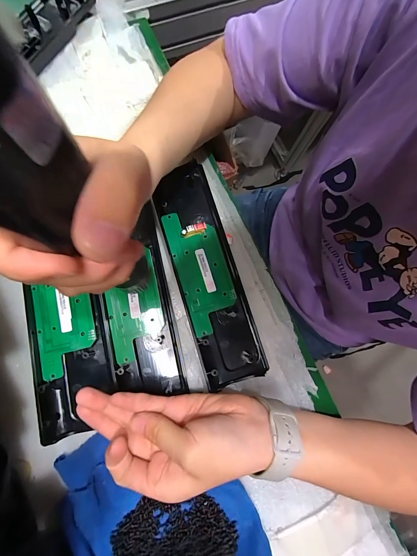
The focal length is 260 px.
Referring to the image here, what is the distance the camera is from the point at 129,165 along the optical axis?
0.364 feet

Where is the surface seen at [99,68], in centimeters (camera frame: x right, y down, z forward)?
(-13.6, -26.1, 32.7)

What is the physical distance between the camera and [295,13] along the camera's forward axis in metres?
0.222

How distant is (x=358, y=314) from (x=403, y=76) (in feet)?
0.717

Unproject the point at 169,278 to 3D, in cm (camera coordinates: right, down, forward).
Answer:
(-4.3, 0.0, 29.3)

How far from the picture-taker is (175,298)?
0.949 feet

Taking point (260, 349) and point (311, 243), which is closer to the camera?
point (260, 349)

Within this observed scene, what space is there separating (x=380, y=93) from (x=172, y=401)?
0.991ft

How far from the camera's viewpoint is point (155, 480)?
0.625 feet

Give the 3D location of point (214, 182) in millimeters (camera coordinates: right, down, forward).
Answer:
(7, -117, 322)

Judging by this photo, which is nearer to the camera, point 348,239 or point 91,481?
point 91,481

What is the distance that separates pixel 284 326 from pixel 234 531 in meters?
0.200

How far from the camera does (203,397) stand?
227 mm

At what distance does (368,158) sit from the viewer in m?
0.224

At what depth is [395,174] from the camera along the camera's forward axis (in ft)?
0.714

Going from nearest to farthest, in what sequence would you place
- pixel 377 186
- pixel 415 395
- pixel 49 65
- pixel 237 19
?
pixel 377 186
pixel 237 19
pixel 415 395
pixel 49 65

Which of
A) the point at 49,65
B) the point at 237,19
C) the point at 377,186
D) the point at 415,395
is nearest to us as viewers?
the point at 377,186

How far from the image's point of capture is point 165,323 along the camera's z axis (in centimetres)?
28.3

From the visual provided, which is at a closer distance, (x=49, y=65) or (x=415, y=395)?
(x=415, y=395)

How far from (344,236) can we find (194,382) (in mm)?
222

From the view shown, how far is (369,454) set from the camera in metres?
0.236

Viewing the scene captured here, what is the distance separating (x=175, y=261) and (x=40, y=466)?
0.234 m

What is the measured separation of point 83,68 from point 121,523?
0.501 metres
